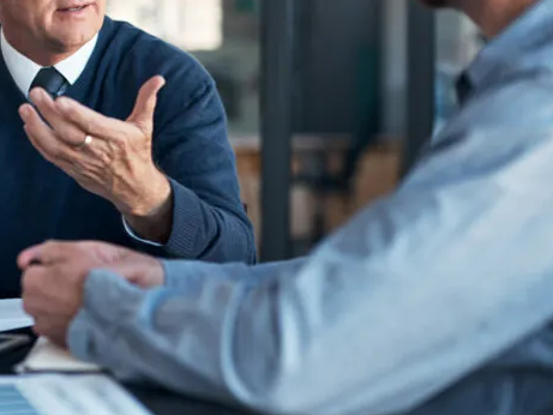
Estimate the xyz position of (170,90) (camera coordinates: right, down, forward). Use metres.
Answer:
(-0.18, -0.20, 2.09)

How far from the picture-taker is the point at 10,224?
2.06m

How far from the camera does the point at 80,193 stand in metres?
2.06

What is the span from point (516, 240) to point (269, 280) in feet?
0.67

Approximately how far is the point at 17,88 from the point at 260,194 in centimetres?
168

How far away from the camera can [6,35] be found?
221cm

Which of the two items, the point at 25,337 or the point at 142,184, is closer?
the point at 25,337

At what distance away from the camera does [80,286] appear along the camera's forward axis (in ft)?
4.15

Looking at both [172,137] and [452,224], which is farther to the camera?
[172,137]

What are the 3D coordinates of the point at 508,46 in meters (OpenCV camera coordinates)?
(0.21, -0.15, 1.18)

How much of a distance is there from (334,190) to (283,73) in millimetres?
1821

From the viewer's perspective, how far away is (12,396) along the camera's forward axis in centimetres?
113

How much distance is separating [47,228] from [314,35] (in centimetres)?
208

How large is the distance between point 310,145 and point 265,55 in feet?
1.78

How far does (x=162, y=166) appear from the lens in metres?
2.04

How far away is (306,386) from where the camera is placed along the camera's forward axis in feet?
3.32

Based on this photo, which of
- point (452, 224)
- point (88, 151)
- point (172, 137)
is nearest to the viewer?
point (452, 224)

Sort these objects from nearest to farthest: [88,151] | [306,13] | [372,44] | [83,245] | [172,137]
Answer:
[83,245], [88,151], [172,137], [306,13], [372,44]

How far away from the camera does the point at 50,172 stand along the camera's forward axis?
2.08 meters

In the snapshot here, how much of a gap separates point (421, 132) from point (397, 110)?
0.36 m

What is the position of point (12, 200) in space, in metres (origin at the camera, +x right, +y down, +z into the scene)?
(-0.44, -0.01, 2.06)

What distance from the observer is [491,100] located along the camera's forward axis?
107cm

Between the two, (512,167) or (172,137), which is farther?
(172,137)
